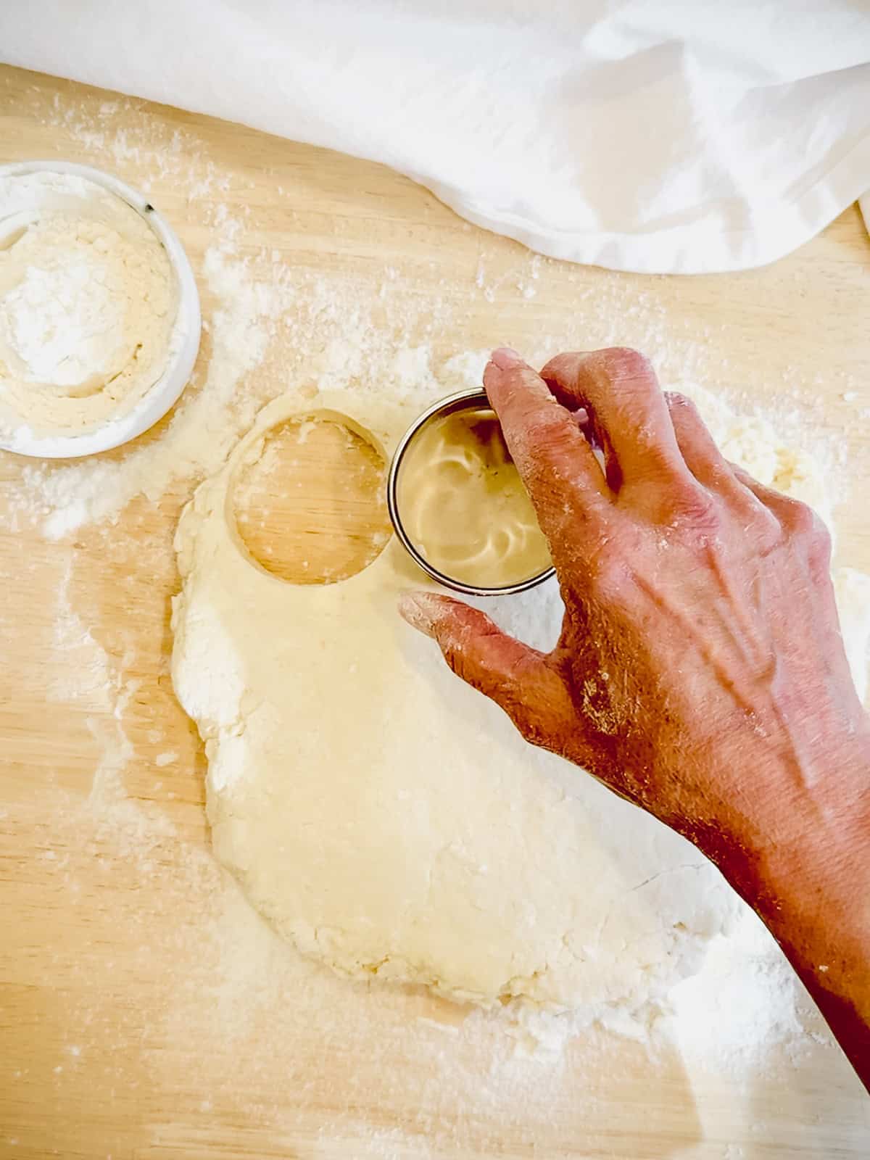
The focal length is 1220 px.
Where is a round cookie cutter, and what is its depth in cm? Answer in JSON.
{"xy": [394, 475], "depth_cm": 39.7}
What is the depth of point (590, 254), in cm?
45.4
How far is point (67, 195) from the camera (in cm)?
42.6
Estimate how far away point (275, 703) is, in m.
0.424
